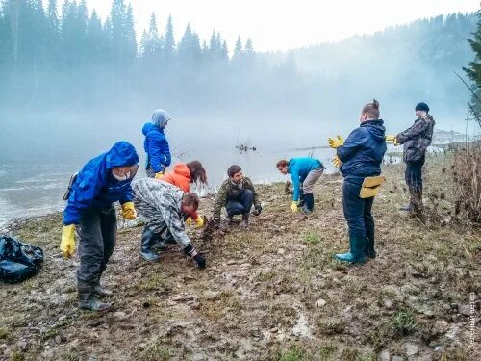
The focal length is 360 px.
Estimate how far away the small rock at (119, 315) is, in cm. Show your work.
Edges: (112, 316), (127, 315)
Physical span ≈ 15.9 cm
Apparent span = √((127 - 112)² + (316 - 315)²) = 15 px
Depth = focal length · physical span / apparent span = 360 · 15.9 / 15 = 381.6 cm
